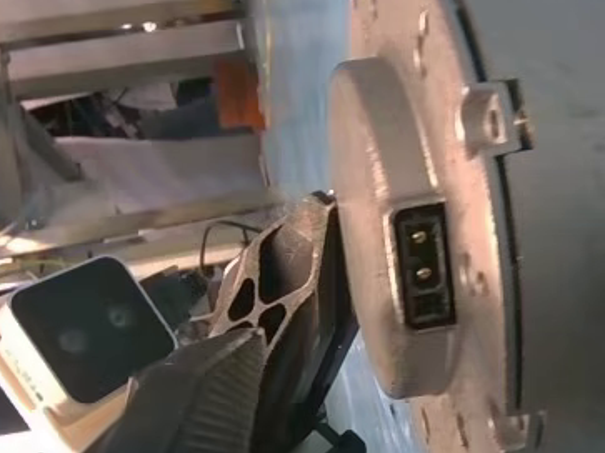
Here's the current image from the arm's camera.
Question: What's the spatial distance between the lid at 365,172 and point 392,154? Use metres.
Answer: 0.007m

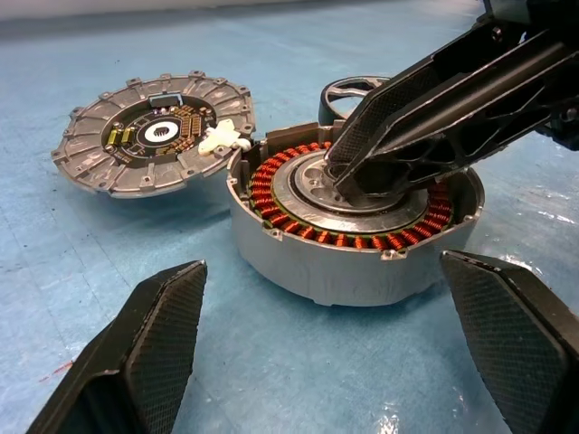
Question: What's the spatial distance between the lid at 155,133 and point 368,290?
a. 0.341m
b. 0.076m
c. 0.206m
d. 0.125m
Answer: d.

